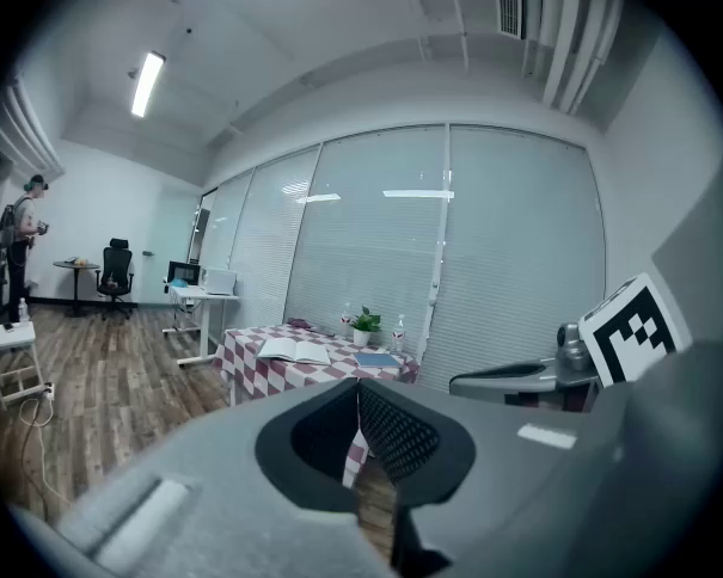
How far do you reckon the surface at (347, 185) is from the surface at (495, 287)?
(1) 756 mm
(2) 1239 mm
(3) 282 mm
(4) 462 mm
Answer: 2
What depth would a depth sensor at the camera report for the surface at (347, 185)?
(1) 270 mm
(2) 592 mm
(3) 1298 mm
(4) 2848 mm
Answer: 3
Kindly provide the distance between the surface at (418, 338) and the surface at (497, 371).
(1) 905 mm
(2) 562 mm
Answer: 1
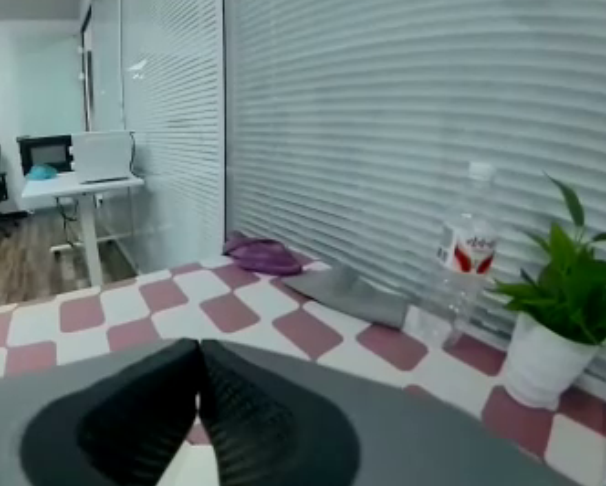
How far do you reckon the surface at (8, 119) is from the surface at (192, 212)?
(1) 3119 mm
(2) 11519 mm
(3) 5994 mm
(4) 22135 mm
Answer: 1
What depth would a depth sensor at the camera report for the surface at (148, 216)?
(1) 1298 mm
(2) 2054 mm
Answer: 1
Kindly provide the distance between the surface at (84, 203) and the surface at (112, 269).
(1) 811 mm
(2) 391 mm
Answer: 1
